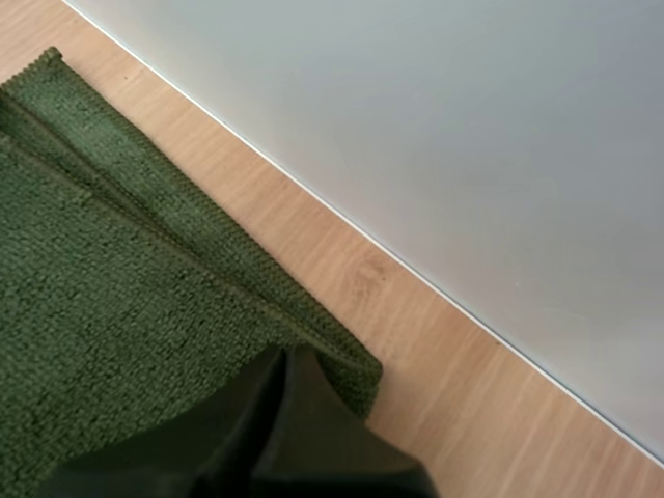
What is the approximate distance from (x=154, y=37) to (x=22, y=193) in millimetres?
79

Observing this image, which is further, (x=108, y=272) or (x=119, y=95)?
(x=119, y=95)

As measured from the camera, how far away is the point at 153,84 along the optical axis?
16.9 cm

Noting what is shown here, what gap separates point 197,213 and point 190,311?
0.036 metres

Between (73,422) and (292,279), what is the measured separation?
7.7cm

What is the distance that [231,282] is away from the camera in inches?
5.28

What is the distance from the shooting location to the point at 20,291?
0.129 metres

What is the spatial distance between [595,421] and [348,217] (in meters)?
0.107

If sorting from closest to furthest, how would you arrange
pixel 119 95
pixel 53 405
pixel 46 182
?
pixel 53 405
pixel 46 182
pixel 119 95

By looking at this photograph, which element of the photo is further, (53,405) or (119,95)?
(119,95)

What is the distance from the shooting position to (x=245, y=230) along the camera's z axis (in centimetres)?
14.5

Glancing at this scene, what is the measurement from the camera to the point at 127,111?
0.164m

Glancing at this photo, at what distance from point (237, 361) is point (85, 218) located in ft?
0.244

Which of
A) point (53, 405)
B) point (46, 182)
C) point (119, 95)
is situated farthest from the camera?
point (119, 95)

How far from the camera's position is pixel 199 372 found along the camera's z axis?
124 millimetres

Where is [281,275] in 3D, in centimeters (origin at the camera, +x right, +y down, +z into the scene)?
(-1.9, 0.8, 13.8)

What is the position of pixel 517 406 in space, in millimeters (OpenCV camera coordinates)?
(59, 50, 130)

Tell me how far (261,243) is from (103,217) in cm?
5.6

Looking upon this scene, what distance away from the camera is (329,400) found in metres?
0.083

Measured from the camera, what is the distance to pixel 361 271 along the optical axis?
14.4 centimetres

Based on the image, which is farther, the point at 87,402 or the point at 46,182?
the point at 46,182

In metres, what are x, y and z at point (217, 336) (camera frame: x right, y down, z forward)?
(-0.038, 0.027, 0.128)

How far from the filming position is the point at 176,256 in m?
0.137
